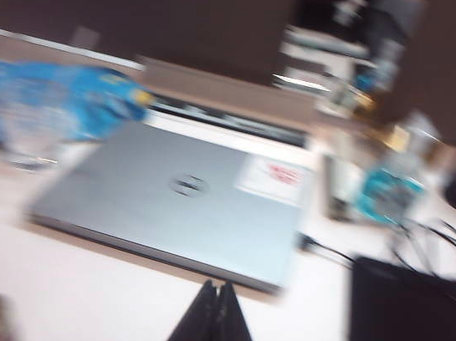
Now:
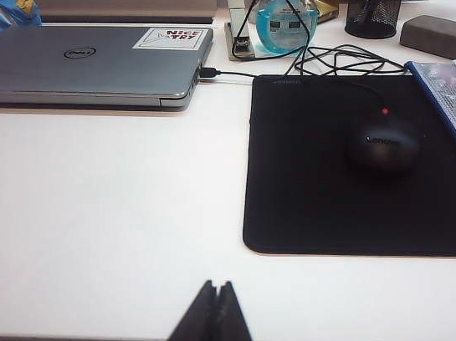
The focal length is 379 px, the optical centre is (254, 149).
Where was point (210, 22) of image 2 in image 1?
[305, 142]
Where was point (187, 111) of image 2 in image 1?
[284, 299]
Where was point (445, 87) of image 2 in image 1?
out of view
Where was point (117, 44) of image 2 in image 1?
[224, 179]
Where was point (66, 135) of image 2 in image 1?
[172, 311]
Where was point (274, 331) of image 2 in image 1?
out of view
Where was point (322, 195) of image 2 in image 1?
out of view
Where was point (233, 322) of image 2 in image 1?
on the gripper
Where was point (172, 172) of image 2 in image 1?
out of view
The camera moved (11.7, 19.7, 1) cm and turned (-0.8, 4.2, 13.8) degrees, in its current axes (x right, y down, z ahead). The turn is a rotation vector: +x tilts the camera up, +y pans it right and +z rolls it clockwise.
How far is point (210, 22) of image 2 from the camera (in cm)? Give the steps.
Match in image 1: (305, 142)
Lens distortion: small
With the camera's turn undone = (305, 142) rotated by (0.8, -4.2, -13.8) degrees = (273, 128)
Shift in y = 128 - 22 = 106 px
Pixels from centre = 128 - 149 = -21 px
Depth = (focal length × move down - pixels from centre × move ahead) / shift = (379 × 19.7 - (-21) × 1) / 106 = (7466.3 - (-21)) / 106 = 7487.3 / 106 = 70.6 cm
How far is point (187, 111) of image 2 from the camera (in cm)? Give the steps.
Match in image 1: (284, 299)
Lens distortion: small
With the camera's turn undone = (284, 299) rotated by (0.8, -4.2, -13.8) degrees = (290, 284)
Shift in y = 284 - 111 = 173 px
Pixels from centre = 284 - 149 = 135 px
Depth = (focal length × move down - pixels from centre × move ahead) / shift = (379 × 19.7 - 135 × 1) / 173 = (7466.3 - 135) / 173 = 7331.3 / 173 = 42.4 cm
